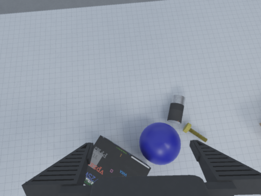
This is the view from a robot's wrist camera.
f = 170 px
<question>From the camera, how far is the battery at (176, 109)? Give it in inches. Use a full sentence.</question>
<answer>From where the picture was taken, the battery at (176, 109) is about 12 inches away.</answer>
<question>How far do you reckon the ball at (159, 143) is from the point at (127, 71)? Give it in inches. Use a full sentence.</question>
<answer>The straight-line distance between the ball at (159, 143) and the point at (127, 71) is 7 inches.</answer>
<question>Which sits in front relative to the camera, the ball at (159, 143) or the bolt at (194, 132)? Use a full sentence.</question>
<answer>In the comparison between the ball at (159, 143) and the bolt at (194, 132), the closer to the camera is the ball.</answer>
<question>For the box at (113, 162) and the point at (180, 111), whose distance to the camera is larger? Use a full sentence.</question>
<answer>Of the box at (113, 162) and the point at (180, 111), the more remote from the camera is the point at (180, 111).</answer>
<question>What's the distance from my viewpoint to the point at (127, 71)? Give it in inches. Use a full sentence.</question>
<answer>The range from the camera to the point at (127, 71) is 14 inches.</answer>
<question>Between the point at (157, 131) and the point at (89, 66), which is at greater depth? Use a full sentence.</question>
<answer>From the camera's viewpoint, the farther of the point at (157, 131) and the point at (89, 66) is the point at (89, 66).</answer>
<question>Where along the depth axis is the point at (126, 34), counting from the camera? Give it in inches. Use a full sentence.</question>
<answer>The range from the camera to the point at (126, 34) is 15 inches.</answer>
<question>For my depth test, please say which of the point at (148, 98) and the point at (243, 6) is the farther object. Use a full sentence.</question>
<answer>From the camera's viewpoint, the farther of the point at (148, 98) and the point at (243, 6) is the point at (243, 6).</answer>
